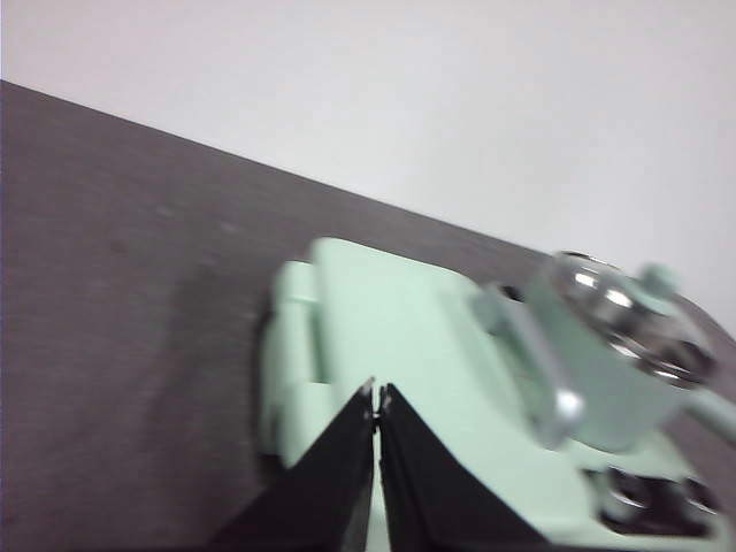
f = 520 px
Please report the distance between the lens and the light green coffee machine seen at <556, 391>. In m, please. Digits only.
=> 0.330
